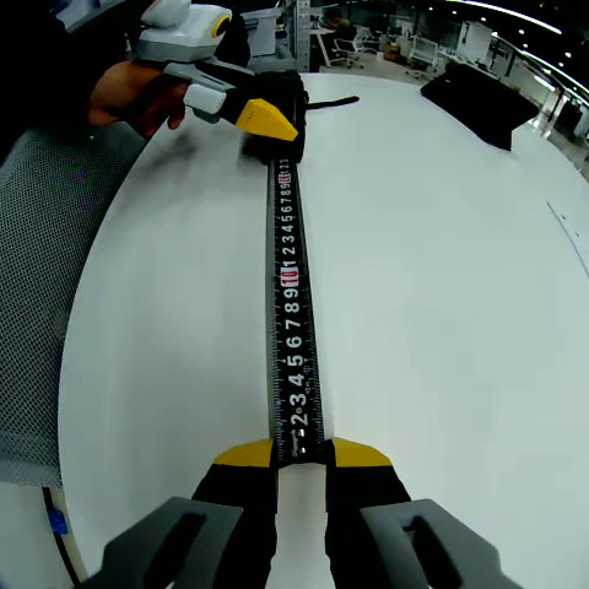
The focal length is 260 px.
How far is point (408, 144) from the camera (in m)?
0.232
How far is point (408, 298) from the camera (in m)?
0.159
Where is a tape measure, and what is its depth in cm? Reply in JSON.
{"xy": [298, 435], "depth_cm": 10.5}
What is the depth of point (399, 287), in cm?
16.2
